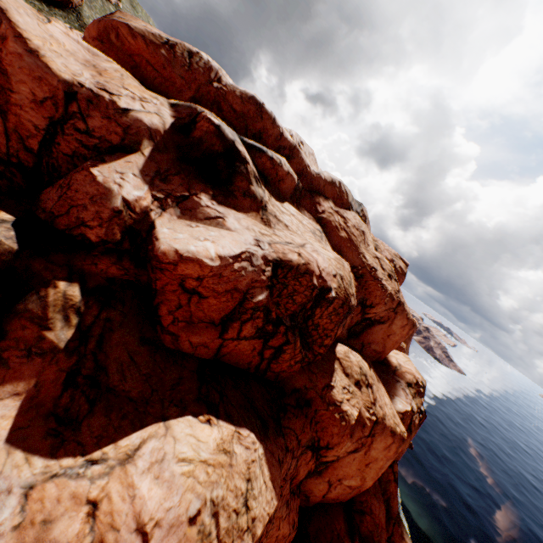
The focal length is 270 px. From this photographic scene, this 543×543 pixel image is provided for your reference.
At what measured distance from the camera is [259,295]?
16.5 meters

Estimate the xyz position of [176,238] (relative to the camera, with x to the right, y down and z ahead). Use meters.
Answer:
(-5.28, -1.81, 15.01)

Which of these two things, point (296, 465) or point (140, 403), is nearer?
point (140, 403)

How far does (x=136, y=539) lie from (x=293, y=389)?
1289cm

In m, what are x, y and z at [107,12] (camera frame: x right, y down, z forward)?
(-35.41, -55.91, 58.56)

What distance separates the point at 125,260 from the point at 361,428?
70.3 feet

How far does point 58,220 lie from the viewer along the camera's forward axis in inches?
565

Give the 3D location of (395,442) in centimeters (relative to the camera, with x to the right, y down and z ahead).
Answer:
(1212, 1667, 2647)

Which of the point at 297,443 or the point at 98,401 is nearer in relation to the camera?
the point at 98,401

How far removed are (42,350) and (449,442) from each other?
8326 centimetres

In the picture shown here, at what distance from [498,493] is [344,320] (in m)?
70.4

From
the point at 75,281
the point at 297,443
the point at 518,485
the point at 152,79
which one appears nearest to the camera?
the point at 75,281

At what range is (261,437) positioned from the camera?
14.5m

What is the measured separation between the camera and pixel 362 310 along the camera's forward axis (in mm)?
31328

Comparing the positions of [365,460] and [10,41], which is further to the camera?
[365,460]

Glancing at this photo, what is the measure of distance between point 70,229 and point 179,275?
6.17 meters

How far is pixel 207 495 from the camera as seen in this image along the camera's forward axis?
10.8 meters

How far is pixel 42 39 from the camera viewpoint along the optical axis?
15.5 meters

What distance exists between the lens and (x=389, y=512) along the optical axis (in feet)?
105

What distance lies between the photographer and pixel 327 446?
66.9 ft

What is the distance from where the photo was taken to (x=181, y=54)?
24203 millimetres

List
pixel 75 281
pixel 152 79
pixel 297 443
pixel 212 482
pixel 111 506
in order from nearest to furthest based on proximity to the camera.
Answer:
pixel 111 506 < pixel 212 482 < pixel 75 281 < pixel 297 443 < pixel 152 79

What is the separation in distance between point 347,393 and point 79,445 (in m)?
18.1
